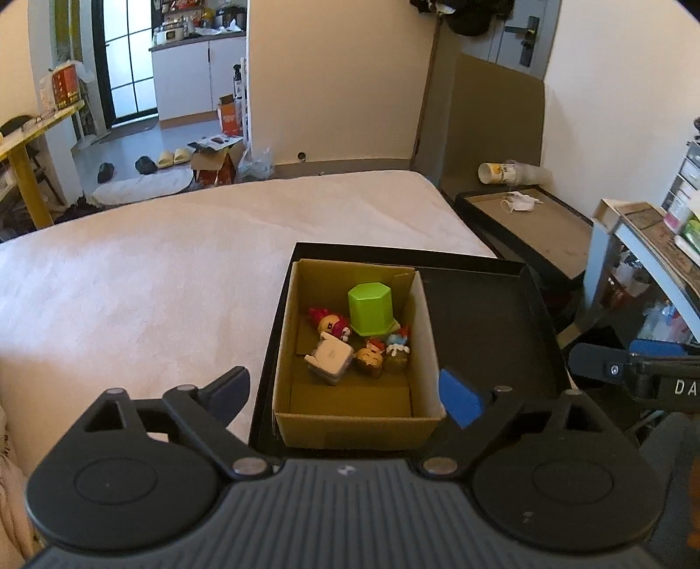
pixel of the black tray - column 485, row 315
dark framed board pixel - column 533, row 219
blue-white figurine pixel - column 399, row 345
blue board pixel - Not in this picture
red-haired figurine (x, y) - column 332, row 324
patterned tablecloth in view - 0
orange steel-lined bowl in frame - 0
